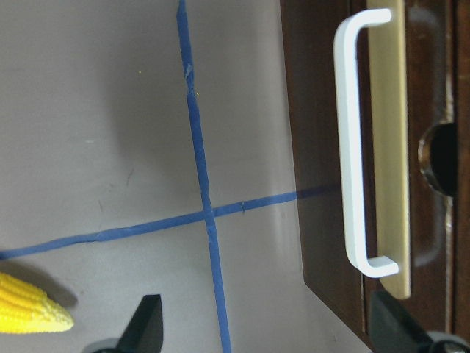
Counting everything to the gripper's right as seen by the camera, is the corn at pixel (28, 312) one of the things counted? No.
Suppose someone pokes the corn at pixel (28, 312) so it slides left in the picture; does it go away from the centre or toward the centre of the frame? Away from the centre.
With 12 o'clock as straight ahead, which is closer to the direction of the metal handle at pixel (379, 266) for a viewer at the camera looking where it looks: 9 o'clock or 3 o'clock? 3 o'clock.
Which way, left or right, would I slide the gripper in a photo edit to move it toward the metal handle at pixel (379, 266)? Right.
